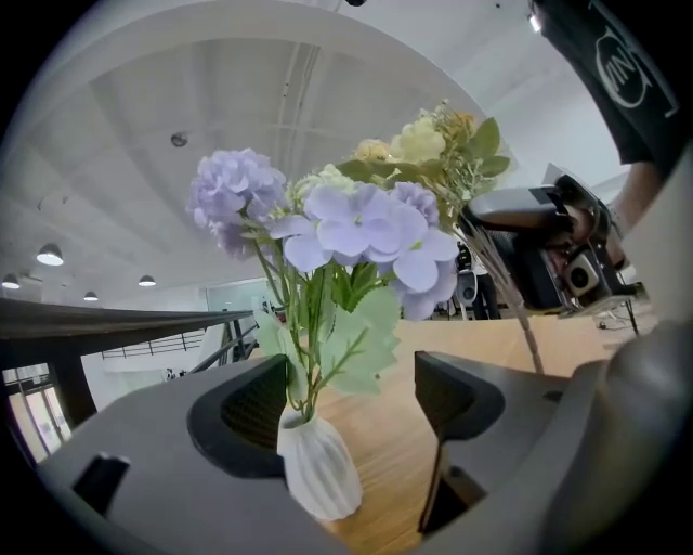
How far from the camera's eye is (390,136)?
2.278 meters

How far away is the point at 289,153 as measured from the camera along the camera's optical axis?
2.265m

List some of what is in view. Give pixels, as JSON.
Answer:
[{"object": "small white ribbed vase", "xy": [317, 473]}, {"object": "purple flowers", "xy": [356, 234]}]

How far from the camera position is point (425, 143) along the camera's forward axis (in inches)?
4.67

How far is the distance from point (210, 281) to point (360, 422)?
20.691ft

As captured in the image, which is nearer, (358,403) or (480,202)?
(480,202)

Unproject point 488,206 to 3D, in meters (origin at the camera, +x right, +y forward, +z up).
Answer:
(0.108, 0.098, 0.054)

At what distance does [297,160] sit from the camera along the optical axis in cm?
248.6

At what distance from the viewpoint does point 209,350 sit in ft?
9.707

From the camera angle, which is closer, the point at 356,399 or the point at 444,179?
the point at 444,179

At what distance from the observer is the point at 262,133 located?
5.783 feet

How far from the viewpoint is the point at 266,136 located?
71.60 inches

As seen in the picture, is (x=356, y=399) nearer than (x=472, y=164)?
No

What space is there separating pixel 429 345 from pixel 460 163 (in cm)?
46.9

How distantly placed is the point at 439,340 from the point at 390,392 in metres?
0.269

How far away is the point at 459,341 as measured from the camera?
1.299 ft

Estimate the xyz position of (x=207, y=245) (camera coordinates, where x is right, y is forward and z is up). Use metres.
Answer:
(-4.015, 3.745, 0.891)
